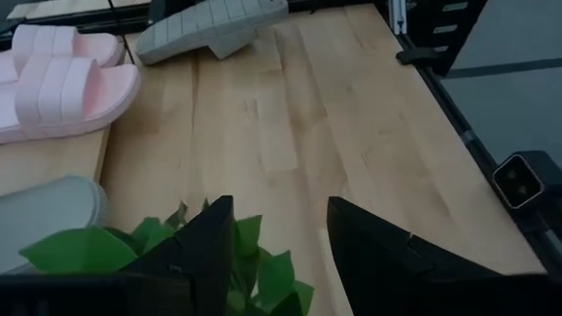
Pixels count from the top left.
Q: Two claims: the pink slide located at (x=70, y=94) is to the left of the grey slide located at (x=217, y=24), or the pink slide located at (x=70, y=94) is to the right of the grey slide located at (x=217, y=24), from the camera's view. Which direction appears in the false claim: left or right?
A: Right
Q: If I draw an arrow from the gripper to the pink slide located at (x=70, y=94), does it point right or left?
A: Left
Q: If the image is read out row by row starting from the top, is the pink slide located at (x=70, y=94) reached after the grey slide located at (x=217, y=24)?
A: Yes
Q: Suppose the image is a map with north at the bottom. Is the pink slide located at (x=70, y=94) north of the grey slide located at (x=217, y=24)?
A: Yes
